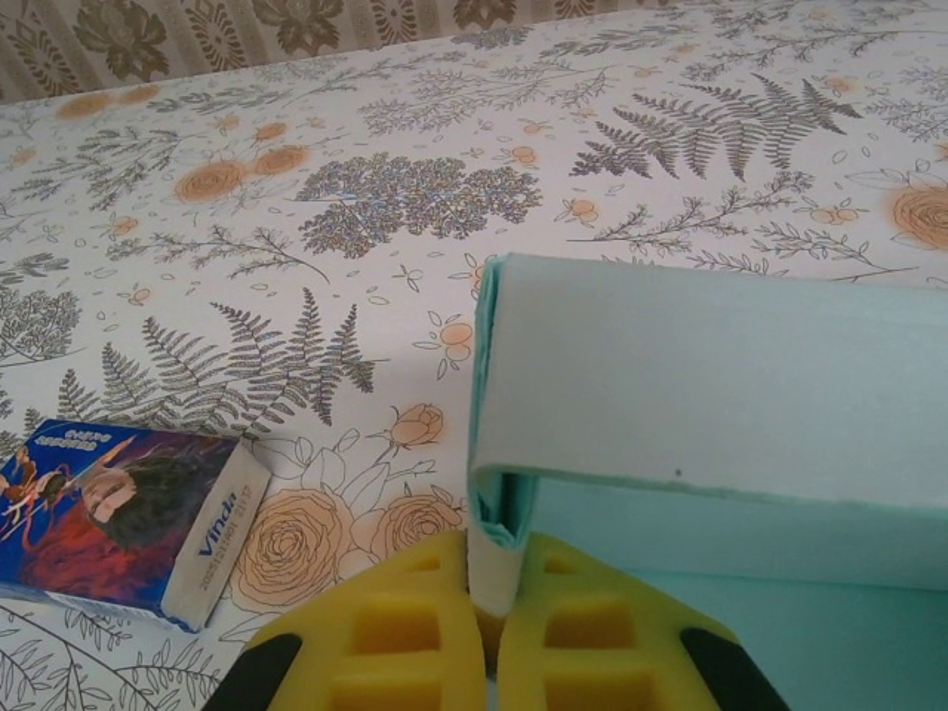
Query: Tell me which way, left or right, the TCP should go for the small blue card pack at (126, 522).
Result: From what I can see, left.
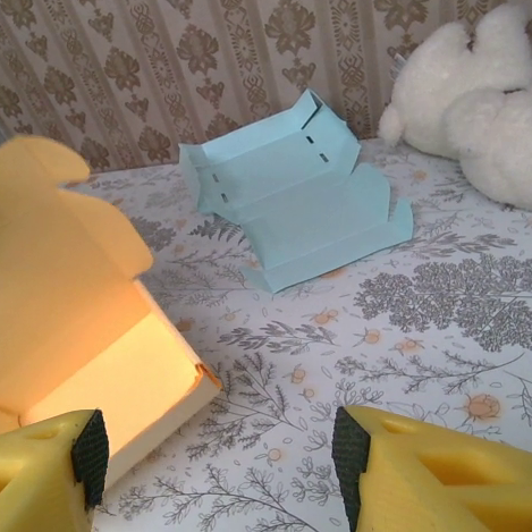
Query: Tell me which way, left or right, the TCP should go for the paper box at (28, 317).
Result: From what I can see, left.
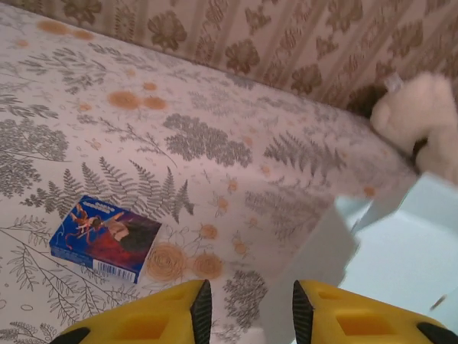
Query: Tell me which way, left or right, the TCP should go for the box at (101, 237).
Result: From what I can see, left.
